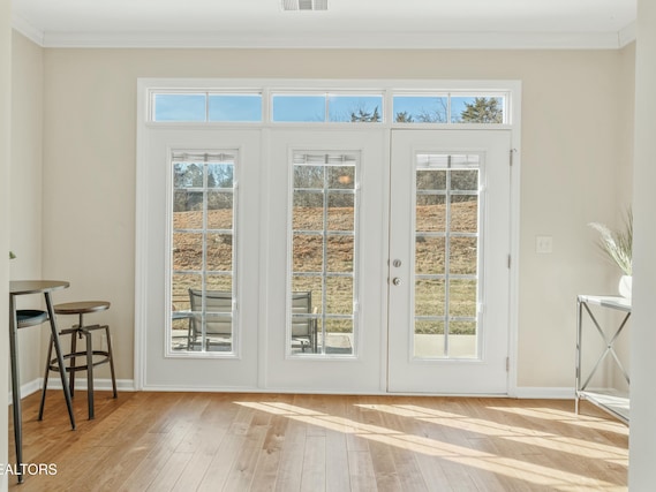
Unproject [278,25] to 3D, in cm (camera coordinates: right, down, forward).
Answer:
(-36, -161, 387)

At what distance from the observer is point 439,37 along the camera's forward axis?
13.1 ft

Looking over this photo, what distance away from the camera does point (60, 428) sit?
328 centimetres

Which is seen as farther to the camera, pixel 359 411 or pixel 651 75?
pixel 359 411

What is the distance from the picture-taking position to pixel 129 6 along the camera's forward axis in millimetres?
3587

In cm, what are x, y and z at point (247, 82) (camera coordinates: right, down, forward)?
(-62, -125, 404)

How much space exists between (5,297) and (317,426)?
2.23 m

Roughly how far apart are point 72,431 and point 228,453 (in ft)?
3.48

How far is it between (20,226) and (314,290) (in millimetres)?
2208

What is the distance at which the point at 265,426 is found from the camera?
10.9 ft

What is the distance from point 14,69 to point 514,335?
4.13m

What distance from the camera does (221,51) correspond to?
13.3 feet

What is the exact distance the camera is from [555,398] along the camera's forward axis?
4064mm

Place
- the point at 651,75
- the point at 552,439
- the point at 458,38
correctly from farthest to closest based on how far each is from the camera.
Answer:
the point at 458,38
the point at 552,439
the point at 651,75

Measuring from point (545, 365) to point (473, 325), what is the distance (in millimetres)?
628

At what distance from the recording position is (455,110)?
13.4ft

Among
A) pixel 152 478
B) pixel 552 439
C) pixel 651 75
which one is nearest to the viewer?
pixel 651 75

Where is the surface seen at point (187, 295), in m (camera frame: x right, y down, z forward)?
(-1.10, 0.39, 4.12)

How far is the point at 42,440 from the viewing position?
3066mm

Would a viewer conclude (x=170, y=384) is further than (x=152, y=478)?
Yes

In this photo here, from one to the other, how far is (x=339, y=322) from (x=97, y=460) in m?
1.92

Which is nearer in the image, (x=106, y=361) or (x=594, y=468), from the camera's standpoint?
(x=594, y=468)

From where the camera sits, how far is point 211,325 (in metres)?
4.11
